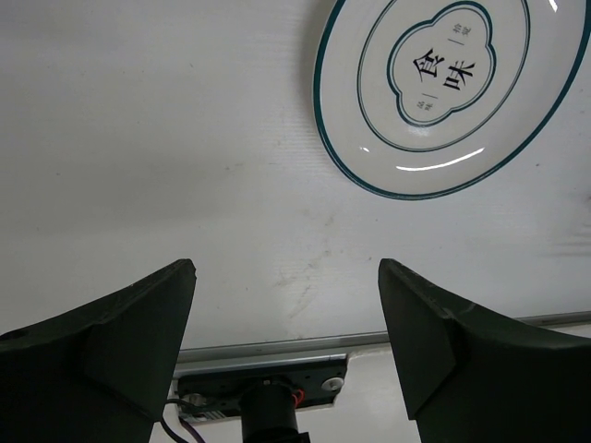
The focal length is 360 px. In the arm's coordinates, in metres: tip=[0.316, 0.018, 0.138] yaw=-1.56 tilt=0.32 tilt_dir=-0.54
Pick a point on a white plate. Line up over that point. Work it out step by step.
White plate: pixel (434, 89)
Where the gripper would land: (258, 147)
Gap right in the image ≈ 0.120 m
Gap up in the image ≈ 0.034 m
Image right, in the arm's axes = (cos(yaw), sin(yaw)) = (cos(-1.56), sin(-1.56)) = (0.011, -1.000)
Image up, in the arm's axes = (-sin(yaw), cos(yaw)) = (1.000, 0.011)
Move = gap right * image right + gap up * image up = 0.120 * (0.011, -1.000) + 0.034 * (1.000, 0.011) = (0.035, -0.120) m
Target = tip + move = (0.316, 0.018) + (0.035, -0.120) = (0.351, -0.102) m
Distance to move = sqrt(0.035^2 + (-0.120)^2) = 0.125 m
Already lined up (within 0.02 m)? 0.125 >= 0.02, so no
